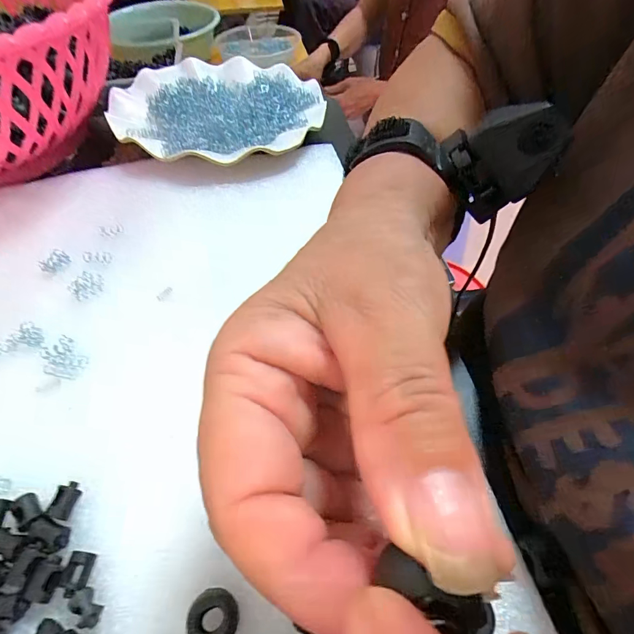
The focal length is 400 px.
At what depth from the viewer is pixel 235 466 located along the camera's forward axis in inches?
3.24

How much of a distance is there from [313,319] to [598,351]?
0.400 feet

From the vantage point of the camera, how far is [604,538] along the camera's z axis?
0.124 meters

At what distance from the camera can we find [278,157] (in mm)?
313

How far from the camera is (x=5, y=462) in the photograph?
0.592ft

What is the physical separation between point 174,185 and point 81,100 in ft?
0.324

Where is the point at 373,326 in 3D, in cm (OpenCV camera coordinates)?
(1.3, 0.2, 8.9)

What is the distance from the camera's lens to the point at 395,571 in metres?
0.066

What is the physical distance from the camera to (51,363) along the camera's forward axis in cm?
21.0

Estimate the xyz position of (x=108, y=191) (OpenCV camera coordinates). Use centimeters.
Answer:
(-15.9, -9.5, 30.1)

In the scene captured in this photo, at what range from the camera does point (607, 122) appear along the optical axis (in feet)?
0.535

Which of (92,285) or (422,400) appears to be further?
(92,285)

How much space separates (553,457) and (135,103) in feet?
1.353

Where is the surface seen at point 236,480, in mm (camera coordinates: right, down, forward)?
(-16, 33, 81)

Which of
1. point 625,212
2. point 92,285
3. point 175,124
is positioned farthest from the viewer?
point 175,124

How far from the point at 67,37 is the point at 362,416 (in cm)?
33.6

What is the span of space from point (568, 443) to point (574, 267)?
71 mm

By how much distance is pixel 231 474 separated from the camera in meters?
0.081

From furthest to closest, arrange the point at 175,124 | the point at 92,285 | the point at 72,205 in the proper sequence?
the point at 175,124, the point at 72,205, the point at 92,285

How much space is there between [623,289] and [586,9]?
0.510ft

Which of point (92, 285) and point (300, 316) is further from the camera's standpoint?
point (92, 285)

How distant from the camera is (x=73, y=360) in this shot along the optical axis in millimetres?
211

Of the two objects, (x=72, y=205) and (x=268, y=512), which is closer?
(x=268, y=512)
